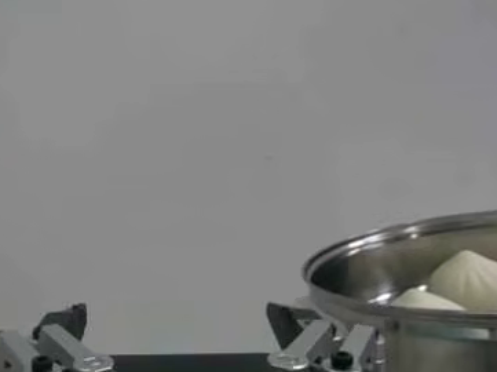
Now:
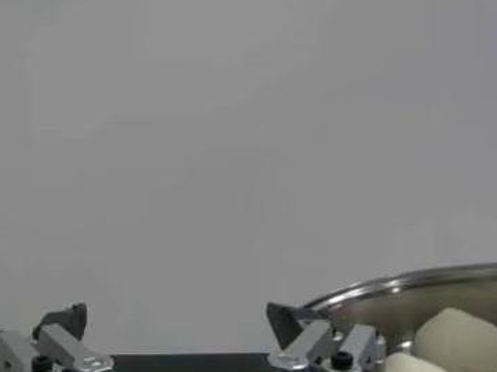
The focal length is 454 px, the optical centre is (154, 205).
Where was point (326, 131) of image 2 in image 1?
[348, 82]
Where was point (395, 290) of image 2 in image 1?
[413, 235]
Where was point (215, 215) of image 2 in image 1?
[236, 167]
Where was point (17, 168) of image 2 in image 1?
[41, 122]
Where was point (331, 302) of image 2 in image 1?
[349, 246]
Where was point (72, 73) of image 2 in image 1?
[94, 26]
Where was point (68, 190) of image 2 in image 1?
[91, 144]
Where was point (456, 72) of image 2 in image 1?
[484, 19]
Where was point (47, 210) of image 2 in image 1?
[72, 163]
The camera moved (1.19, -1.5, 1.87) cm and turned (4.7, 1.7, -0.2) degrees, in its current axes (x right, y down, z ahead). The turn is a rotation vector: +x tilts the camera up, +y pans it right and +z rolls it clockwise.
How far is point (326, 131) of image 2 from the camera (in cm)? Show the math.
Same point in image 1: (348, 82)
Lens distortion: small
With the camera's turn undone = (348, 82) rotated by (-4.7, -1.7, 0.2) degrees = (329, 123)
Shift in y = 123 - 131 = -8 px, too small to triangulate
Depth by eye ≈ 64.1 cm
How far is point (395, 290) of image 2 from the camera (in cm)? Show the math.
Same point in image 1: (413, 235)
Lens distortion: small
With the camera's turn undone = (413, 235) rotated by (-4.7, -1.7, 0.2) degrees = (397, 273)
Shift in y = 273 - 290 = -17 px
Pixels from centre = 273 - 205 = 68 px
Depth = (focal length × move down - pixels from centre × move ahead) / shift = (454 × (-1.5) - 68 × 1.87) / (-17) = (-681 - 127.16) / (-17) = -808.16 / (-17) = 47.5 cm
